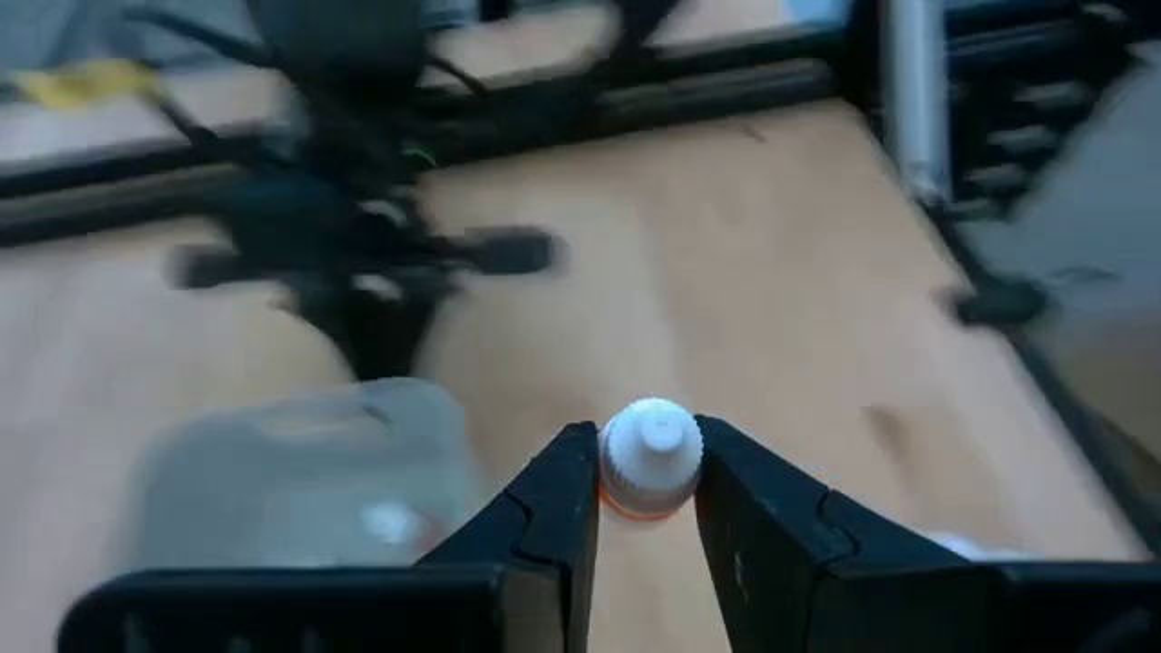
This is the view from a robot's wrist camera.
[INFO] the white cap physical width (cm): 1.5
